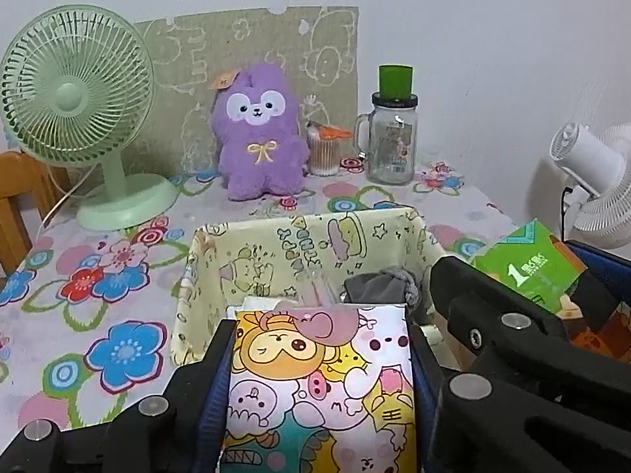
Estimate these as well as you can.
Operator: To get the yellow cartoon-print tissue pack sharp after focusing on the purple plush, would the focus have to move closer in?
Robot: yes
Operator: Would swinging the camera left bring the green fan @ (x=78, y=111) closer to the middle of the image?
Robot: yes
Operator: In the camera image, which way does the gripper travel when it goes straight from the white fan @ (x=614, y=183) over to the purple plush: right or left?
Robot: left
Operator: A point one quarter of the way from the green fan @ (x=78, y=111) toward the yellow cartoon-print tissue pack lies on which side of the green fan @ (x=78, y=111), left or right?
Robot: right
Operator: In standard image coordinates, is the x value of the white fan @ (x=614, y=183) less than half the image width?
Robot: no
Operator: Calling sorted(objects, key=lambda o: o.y) on pixel coordinates with y pointing down, which is last, the white fan @ (x=614, y=183) or the yellow cartoon-print tissue pack?
Robot: the yellow cartoon-print tissue pack
